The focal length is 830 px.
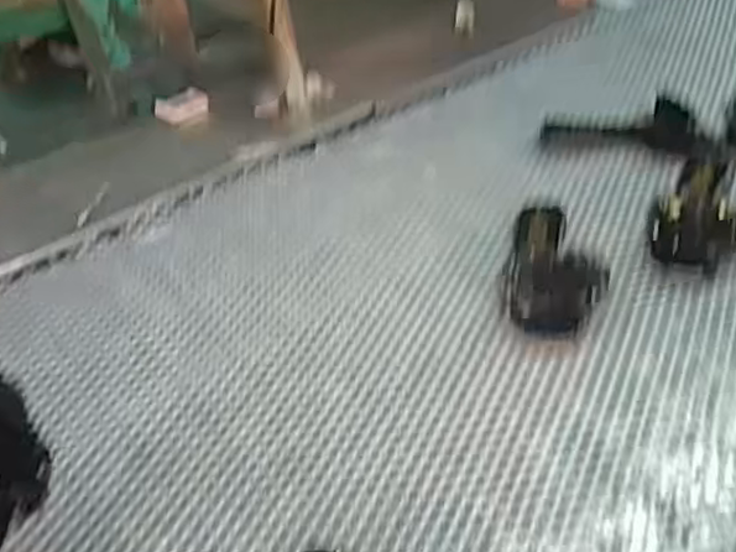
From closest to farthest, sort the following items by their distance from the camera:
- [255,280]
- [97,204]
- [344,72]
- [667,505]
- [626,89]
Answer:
[667,505] < [255,280] < [97,204] < [626,89] < [344,72]

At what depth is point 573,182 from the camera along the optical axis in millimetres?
1048

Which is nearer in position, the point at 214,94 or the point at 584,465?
the point at 584,465

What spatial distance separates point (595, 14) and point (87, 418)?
1061 mm

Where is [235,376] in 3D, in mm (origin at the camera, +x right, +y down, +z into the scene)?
(-134, 103, 863)

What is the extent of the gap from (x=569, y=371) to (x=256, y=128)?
682 millimetres

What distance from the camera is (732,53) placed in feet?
4.239

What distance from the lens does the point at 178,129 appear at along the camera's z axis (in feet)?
4.108

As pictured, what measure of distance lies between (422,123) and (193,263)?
408 millimetres

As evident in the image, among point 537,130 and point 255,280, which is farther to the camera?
point 537,130

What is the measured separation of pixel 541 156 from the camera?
1101 mm

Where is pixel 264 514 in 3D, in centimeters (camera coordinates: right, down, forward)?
(-8.9, 20.6, 72.9)

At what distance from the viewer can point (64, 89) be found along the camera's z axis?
4.767 ft

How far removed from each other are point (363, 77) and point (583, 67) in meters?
0.780

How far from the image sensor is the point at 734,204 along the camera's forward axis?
97.7 centimetres

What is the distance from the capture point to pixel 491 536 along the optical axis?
683mm

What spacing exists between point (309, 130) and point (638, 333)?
0.572 meters

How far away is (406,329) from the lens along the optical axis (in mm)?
890

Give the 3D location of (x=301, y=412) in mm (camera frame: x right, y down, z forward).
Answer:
(-64, 133, 816)

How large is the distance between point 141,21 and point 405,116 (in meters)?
0.406

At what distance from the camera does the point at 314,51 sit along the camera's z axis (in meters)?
2.130

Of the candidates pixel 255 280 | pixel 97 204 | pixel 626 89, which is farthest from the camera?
pixel 626 89

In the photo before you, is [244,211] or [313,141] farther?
[313,141]
